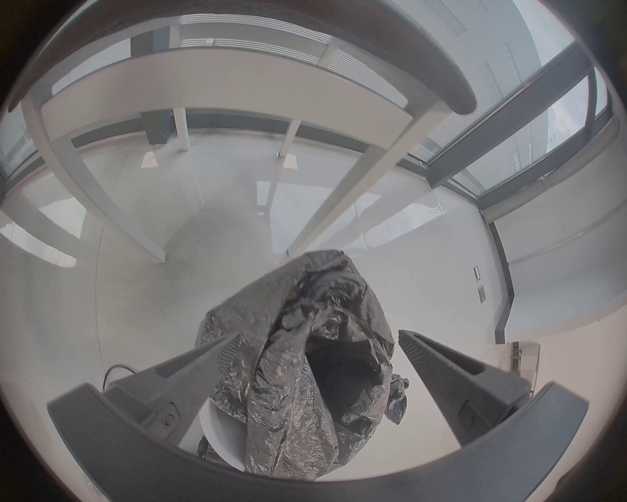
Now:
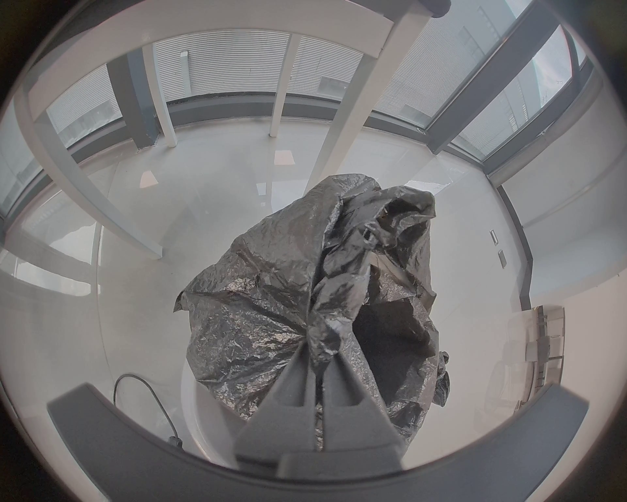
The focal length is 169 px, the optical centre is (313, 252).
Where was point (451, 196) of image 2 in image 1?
[441, 228]
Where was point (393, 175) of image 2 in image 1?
[386, 204]
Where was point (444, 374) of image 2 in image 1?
[403, 397]
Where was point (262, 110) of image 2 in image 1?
[277, 127]
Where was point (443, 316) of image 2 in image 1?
hidden
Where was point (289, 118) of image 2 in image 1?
[301, 139]
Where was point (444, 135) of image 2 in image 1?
[446, 171]
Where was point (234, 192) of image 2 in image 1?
[239, 209]
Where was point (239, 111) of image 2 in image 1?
[254, 125]
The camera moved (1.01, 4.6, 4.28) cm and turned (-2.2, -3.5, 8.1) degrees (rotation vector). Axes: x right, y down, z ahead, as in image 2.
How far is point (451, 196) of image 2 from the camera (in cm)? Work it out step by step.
In image 1: (441, 228)
Lens distortion: too large to triangulate
Estimated depth ≈ 73.7 cm
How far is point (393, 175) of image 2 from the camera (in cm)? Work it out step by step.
In image 1: (386, 204)
Lens distortion: too large to triangulate
Estimated depth ≈ 61.1 cm
